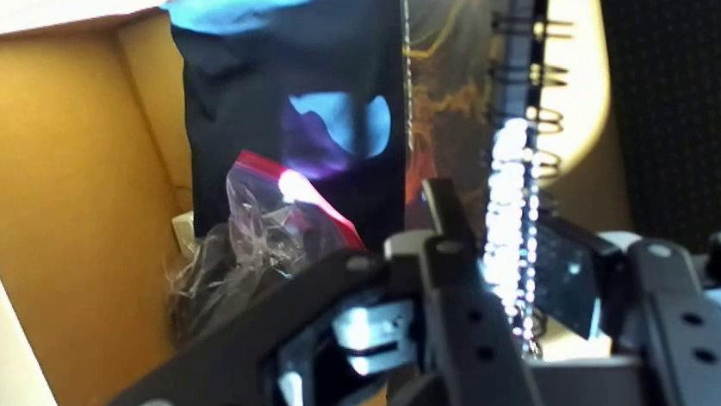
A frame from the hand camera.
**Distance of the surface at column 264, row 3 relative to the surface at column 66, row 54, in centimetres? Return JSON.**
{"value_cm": 16.9}

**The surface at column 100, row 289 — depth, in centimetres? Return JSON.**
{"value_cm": 49.0}

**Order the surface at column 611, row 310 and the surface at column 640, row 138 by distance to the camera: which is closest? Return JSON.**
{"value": "surface at column 611, row 310"}

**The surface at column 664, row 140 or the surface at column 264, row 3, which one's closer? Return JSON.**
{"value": "surface at column 264, row 3"}

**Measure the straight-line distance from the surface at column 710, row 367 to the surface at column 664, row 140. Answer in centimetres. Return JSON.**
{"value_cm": 66.2}

